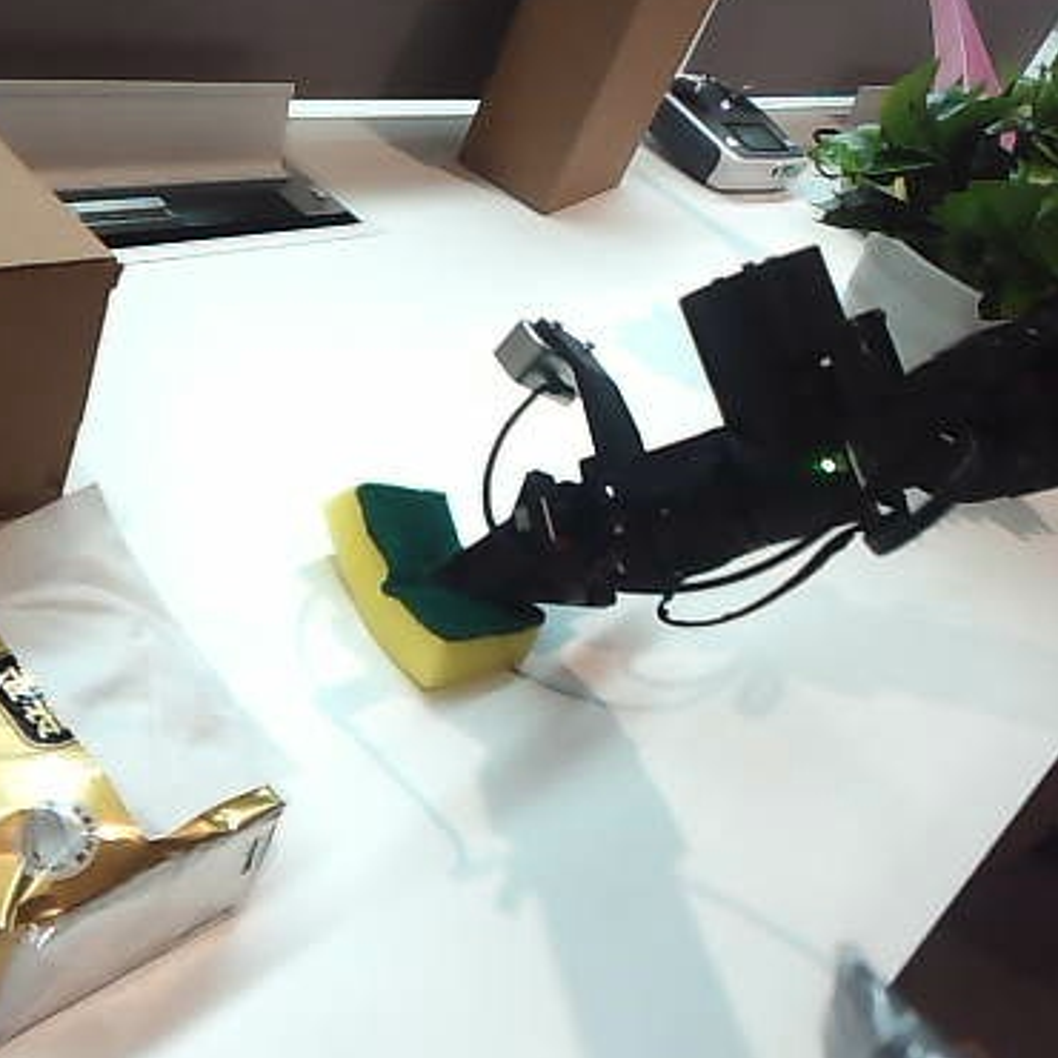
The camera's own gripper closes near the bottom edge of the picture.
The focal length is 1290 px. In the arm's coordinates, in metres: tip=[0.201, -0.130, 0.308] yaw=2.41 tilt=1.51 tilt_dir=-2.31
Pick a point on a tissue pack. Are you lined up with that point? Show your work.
Tissue pack: pixel (27, 787)
Spot straight below the gripper: below the image
Offset right in the image ≈ -0.054 m
Offset up in the image ≈ 0.213 m
Image right, in the arm's axes = (cos(yaw), sin(yaw)) = (cos(2.41), sin(2.41)) = (-0.744, 0.668)
Image up, in the arm's axes = (-sin(yaw), cos(yaw)) = (-0.668, -0.744)
Move = offset right × image right + offset up × image up = -0.054 × (-0.744, 0.668) + 0.213 × (-0.668, -0.744) = (-0.102, -0.195) m
Goal = tip + move = (0.201, -0.130) + (-0.102, -0.195) = (0.099, -0.325) m
Length of the move = √((-0.102)² + (-0.195)²) = 0.220 m
Lined up (within 0.02 m)? 0.220 ≥ 0.02, so no
